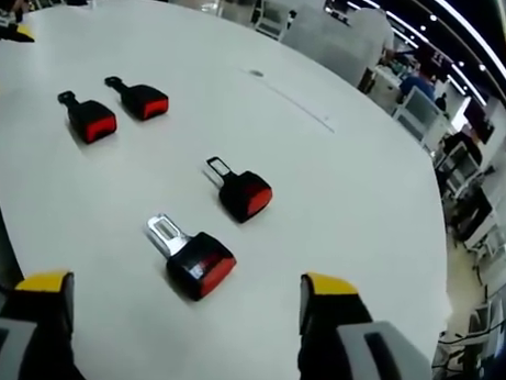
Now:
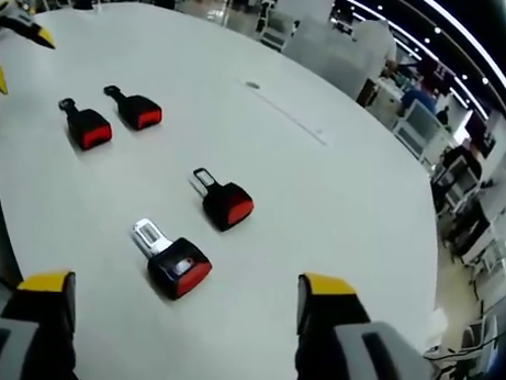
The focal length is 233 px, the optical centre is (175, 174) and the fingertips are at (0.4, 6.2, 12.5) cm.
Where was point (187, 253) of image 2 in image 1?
[209, 248]
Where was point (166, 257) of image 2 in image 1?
[187, 255]
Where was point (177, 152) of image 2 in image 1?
[186, 141]
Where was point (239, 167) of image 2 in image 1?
[252, 155]
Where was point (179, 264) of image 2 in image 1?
[202, 261]
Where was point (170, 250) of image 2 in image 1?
[190, 247]
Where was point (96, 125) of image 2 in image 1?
[99, 116]
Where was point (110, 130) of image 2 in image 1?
[115, 120]
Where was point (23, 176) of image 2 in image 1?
[22, 174]
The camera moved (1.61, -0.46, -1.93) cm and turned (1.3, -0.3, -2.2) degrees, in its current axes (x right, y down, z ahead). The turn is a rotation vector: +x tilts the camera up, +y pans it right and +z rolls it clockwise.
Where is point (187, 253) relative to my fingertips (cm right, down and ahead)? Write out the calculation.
Match in image 1: (209, 248)
Lens distortion: small
Corrected for the turn = (209, 248) rotated by (-1.3, 0.3, 2.2) degrees = (208, 255)
Parallax in x = 208 - 187 = 21 px
Pixels from centre = 208 - 175 = 33 px
Depth = (focal length × move right - pixels from centre × move ahead) / parallax = (233 × 1.61 - 33 × (-1.93)) / 21 = (375.13 - (-63.69)) / 21 = 438.82 / 21 = 20.9 cm
Right of the camera ≈ 1.1 cm
Down from the camera ≈ 7.4 cm
From the fingertips = (right, down, depth) - fingertips = (1.1, 7.4, 20.9) - (0.4, 6.2, 12.5) = (0.7, 1.2, 8.4) cm
Between the fingers? no
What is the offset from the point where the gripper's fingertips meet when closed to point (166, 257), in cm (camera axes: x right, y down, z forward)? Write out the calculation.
Match in image 1: (187, 255)
Lens distortion: small
Corrected for the turn = (187, 255) rotated by (-1.3, 0.3, 2.2) degrees = (185, 261)
Parallax in x = 185 - 166 = 19 px
Pixels from centre = 185 - 175 = 10 px
Depth = (focal length × move right - pixels from centre × move ahead) / parallax = (233 × 1.61 - 10 × (-1.93)) / 19 = (375.13 - (-19.3)) / 19 = 394.43 / 19 = 20.8 cm
Right of the camera ≈ -0.9 cm
Down from the camera ≈ 7.8 cm
From the fingertips = (right, down, depth) - fingertips = (-0.9, 7.8, 20.8) - (0.4, 6.2, 12.5) = (-1.3, 1.6, 8.3) cm
Between the fingers? no
